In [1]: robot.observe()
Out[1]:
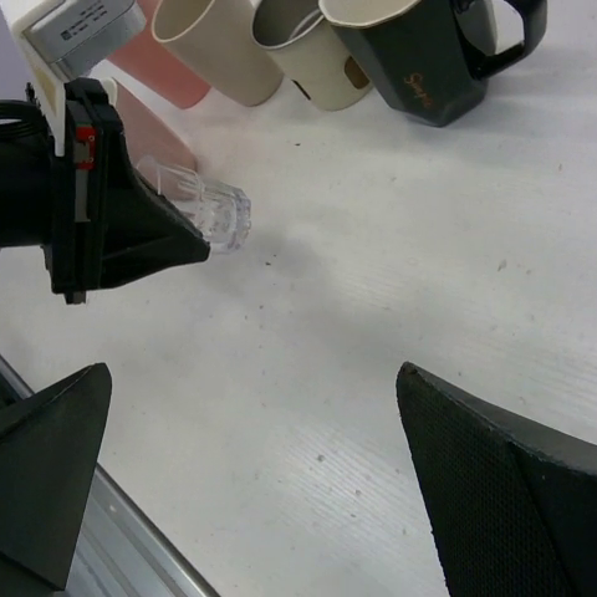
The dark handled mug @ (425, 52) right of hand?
yes

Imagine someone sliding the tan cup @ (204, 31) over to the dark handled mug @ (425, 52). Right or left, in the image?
right

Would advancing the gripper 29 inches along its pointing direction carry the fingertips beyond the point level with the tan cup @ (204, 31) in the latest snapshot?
yes

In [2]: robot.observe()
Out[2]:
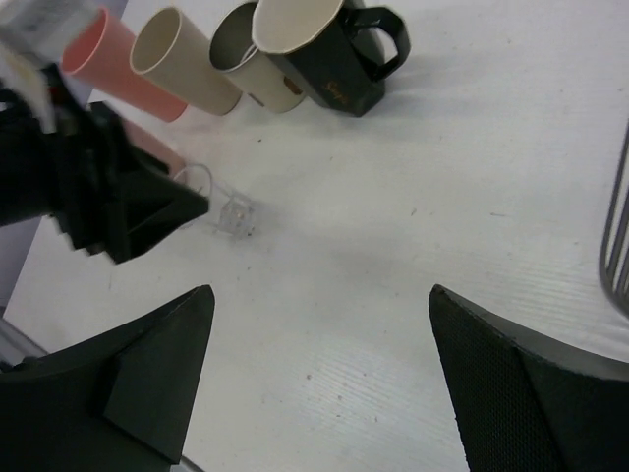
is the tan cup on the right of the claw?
no

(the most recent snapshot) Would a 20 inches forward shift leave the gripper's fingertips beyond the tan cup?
yes

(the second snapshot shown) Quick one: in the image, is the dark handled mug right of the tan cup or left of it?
right

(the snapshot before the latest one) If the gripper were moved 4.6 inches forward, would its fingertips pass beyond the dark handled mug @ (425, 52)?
no

